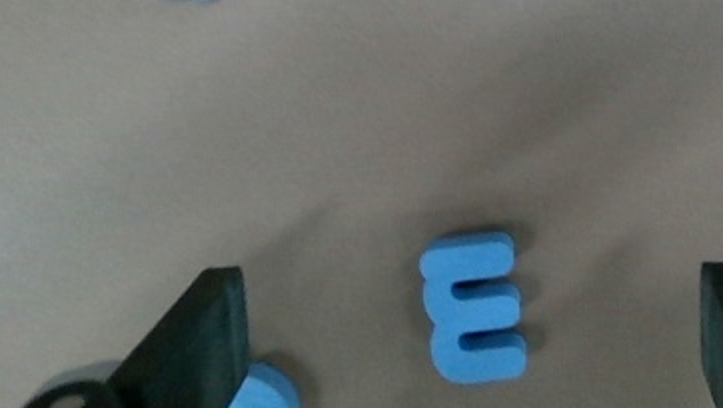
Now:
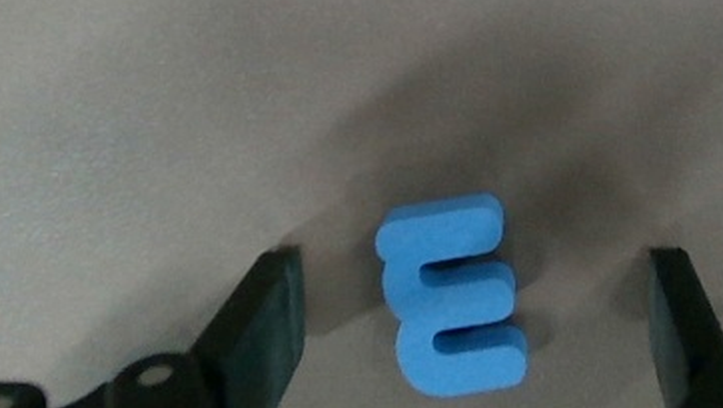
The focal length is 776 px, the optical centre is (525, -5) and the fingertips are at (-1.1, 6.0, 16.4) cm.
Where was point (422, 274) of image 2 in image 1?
[453, 290]
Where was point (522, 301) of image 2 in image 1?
[526, 313]
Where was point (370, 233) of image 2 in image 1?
[415, 257]
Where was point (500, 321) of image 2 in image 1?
[508, 327]
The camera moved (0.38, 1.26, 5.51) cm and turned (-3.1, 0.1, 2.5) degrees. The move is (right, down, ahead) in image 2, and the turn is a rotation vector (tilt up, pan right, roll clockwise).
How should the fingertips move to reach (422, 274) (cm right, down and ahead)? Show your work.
Match in image 1: (453, 290)
Lens distortion: small
With the camera's turn undone = (453, 290) rotated by (3.1, -0.1, -2.5) degrees = (465, 246)
Parallax in x = 465 - 422 = 43 px
Pixels from centre = 465 - 525 = -60 px
Depth = (focal length · move right - pixels from centre · move ahead) / parallax = (776 · 0.38 - (-60) · 5.51) / 43 = (294.88 - (-330.6)) / 43 = 625.48 / 43 = 14.5 cm
Right of the camera = (x - centre x) · depth / focal length = (422 - 525) · 14.5 / 776 = -1.9 cm
Down from the camera = (y - centre y) · depth / focal length = (274 - (-5)) · 14.5 / 776 = 5.2 cm
Offset = (right, down, depth) - fingertips = (-1.9, 5.2, 14.5) - (-1.1, 6.0, 16.4) = (-0.8, -0.8, -1.9) cm
Between the fingers? yes
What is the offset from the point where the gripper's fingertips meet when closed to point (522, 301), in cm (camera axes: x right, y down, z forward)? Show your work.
Match in image 1: (526, 313)
Lens distortion: small
With the camera's turn undone = (526, 313) rotated by (3.1, -0.1, -2.5) degrees = (537, 265)
Parallax in y = 265 - 301 = -36 px
Pixels from centre = 265 - (-5) = 270 px
Depth = (focal length · move down - pixels from centre · move ahead) / parallax = (776 · 1.26 - 270 · 5.51) / (-36) = (977.76 - 1487.7) / (-36) = -509.94 / (-36) = 14.2 cm
Right of the camera = (x - centre x) · depth / focal length = (522 - 525) · 14.2 / 776 = -0.1 cm
Down from the camera = (y - centre y) · depth / focal length = (301 - (-5)) · 14.2 / 776 = 5.6 cm
Offset = (right, down, depth) - fingertips = (-0.1, 5.6, 14.2) - (-1.1, 6.0, 16.4) = (1.0, -0.4, -2.2) cm
Between the fingers? yes
